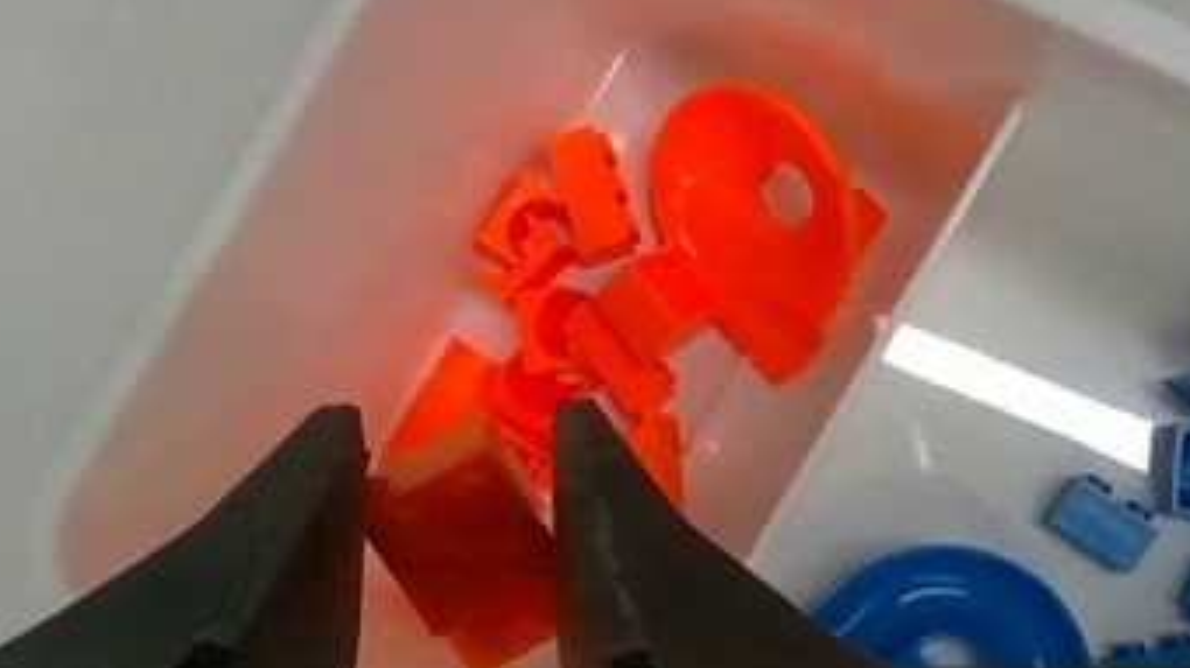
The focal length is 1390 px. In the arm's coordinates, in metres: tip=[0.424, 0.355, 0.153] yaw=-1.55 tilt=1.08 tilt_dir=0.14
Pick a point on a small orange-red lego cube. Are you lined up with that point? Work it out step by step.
Small orange-red lego cube: pixel (582, 155)
Spot straight below the gripper: (463, 434)
Error right in the image ≈ -0.005 m (measured in the arm's xy plane; from this camera angle, the point appears right of the landing spot)
Error up in the image ≈ 0.059 m
Image right, in the arm's axes = (cos(yaw), sin(yaw)) = (cos(-1.55), sin(-1.55)) = (0.021, -1.000)
Image up, in the arm's axes = (-sin(yaw), cos(yaw)) = (1.000, 0.021)
Move = error right × image right + error up × image up = -0.005 × (0.021, -1.000) + 0.059 × (1.000, 0.021) = (0.059, 0.006) m
Target = tip + move = (0.424, 0.355) + (0.059, 0.006) = (0.483, 0.361) m
Length of the move = √(0.059² + 0.006²) = 0.059 m
Lined up (within 0.02 m)? 0.059 ≥ 0.02, so no
